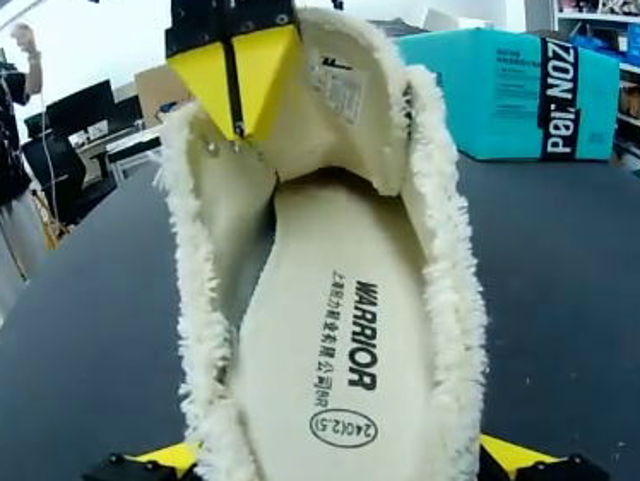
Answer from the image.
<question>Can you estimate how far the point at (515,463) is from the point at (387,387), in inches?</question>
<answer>About 1.5 in, straight-line.</answer>
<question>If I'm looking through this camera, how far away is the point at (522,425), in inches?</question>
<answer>3.9 in or so.</answer>
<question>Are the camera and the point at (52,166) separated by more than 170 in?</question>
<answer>no</answer>
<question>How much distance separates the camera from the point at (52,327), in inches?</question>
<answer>It's 7.7 in away.</answer>
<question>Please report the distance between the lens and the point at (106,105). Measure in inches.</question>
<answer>Around 100.6 in.</answer>
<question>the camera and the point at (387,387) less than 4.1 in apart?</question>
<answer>yes</answer>
